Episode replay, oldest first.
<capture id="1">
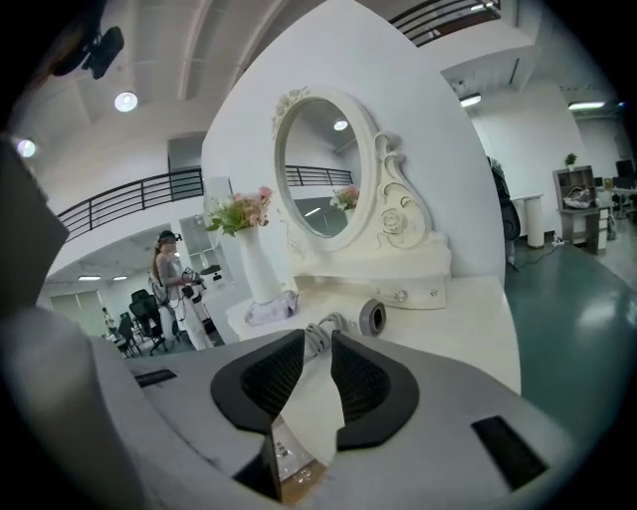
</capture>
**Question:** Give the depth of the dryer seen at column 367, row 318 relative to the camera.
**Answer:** 24cm.

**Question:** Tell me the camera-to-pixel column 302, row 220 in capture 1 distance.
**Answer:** 71cm.

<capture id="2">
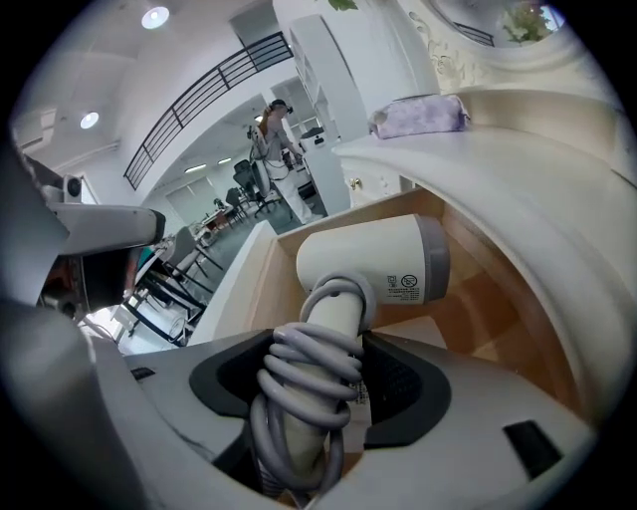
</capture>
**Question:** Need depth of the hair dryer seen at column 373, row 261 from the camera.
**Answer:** 10cm.

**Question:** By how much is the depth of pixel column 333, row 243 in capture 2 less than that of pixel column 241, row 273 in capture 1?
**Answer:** 124cm.

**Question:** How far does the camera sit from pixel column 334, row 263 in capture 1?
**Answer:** 58cm.

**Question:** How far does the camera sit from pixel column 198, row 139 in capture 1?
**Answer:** 292cm.

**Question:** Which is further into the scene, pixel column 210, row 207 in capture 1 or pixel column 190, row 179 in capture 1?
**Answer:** Pixel column 190, row 179 in capture 1.

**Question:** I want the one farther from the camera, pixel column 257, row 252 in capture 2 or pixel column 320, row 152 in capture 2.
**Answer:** Pixel column 320, row 152 in capture 2.

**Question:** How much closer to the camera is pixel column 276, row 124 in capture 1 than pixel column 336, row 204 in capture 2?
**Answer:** 84cm.

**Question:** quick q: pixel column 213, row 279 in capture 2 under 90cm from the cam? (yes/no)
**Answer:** No.

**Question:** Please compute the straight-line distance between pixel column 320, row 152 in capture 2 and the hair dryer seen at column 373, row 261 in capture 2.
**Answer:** 129cm.

